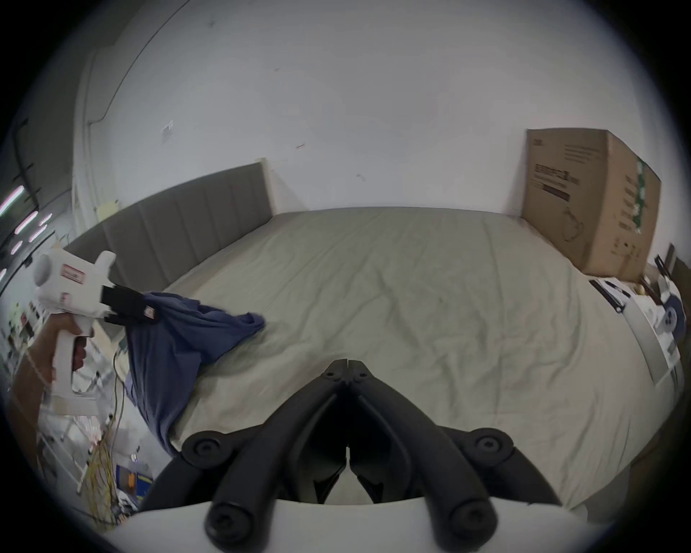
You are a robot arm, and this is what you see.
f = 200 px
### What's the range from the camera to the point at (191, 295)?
52.5 centimeters

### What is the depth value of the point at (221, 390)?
26.1 centimeters

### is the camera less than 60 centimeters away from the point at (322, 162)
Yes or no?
no

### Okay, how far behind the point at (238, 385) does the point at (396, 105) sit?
48.3 centimeters

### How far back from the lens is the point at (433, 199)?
96.7 centimeters

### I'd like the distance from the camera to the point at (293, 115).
89.9 centimeters

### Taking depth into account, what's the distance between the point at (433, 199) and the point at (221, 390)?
113.7 centimeters

